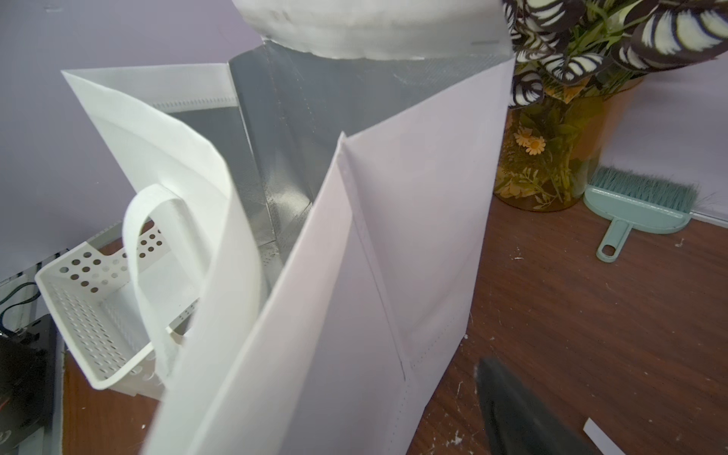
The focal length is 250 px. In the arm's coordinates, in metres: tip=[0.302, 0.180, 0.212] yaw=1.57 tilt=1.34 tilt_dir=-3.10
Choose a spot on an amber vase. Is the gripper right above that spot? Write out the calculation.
Amber vase: at (557, 135)
Spot straight below the gripper: below the image
Offset right in the image ~ 0.219 m
Offset up in the image ~ 0.282 m
Image right, in the arm's axes = (cos(yaw), sin(yaw)) = (cos(1.57), sin(1.57)) = (0.001, 1.000)
Image up, in the arm's axes = (-sin(yaw), cos(yaw)) = (-1.000, 0.001)
Move = offset right * image right + offset up * image up = 0.219 * (0.001, 1.000) + 0.282 * (-1.000, 0.001) = (-0.282, 0.219) m
New position = tip + move = (0.302, 0.180) + (-0.282, 0.219) = (0.020, 0.399) m
Distance to move = sqrt((-0.282)**2 + 0.219**2) = 0.357 m
Lined up (within 0.02 m)? 0.357 >= 0.02, so no
